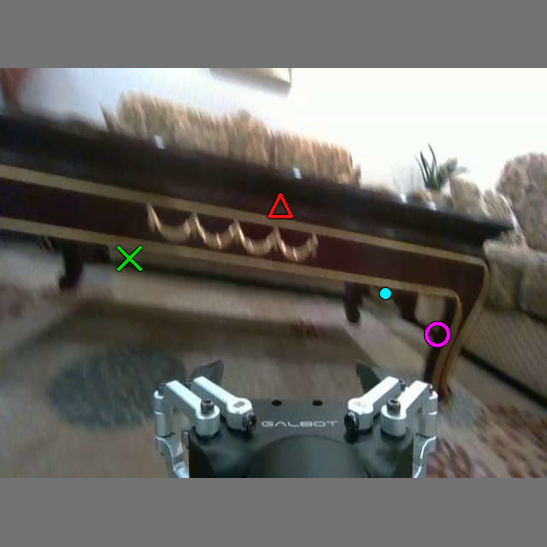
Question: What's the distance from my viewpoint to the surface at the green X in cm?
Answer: 176

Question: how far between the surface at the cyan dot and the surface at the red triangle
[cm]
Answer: 182

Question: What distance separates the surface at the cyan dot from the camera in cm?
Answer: 232

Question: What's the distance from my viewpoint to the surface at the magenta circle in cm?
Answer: 95

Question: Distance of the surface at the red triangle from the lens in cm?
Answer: 76

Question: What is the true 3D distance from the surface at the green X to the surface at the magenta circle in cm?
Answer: 172

